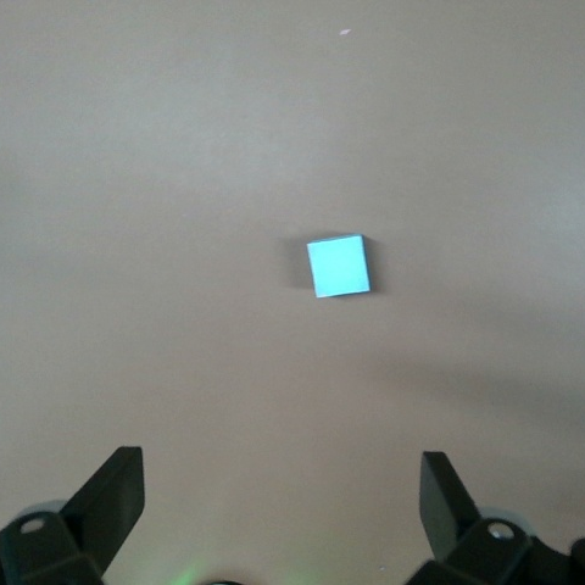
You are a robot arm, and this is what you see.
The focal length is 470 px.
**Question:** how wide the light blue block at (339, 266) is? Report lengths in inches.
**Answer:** about 2.3in

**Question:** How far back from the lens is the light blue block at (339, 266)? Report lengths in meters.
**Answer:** about 0.515m

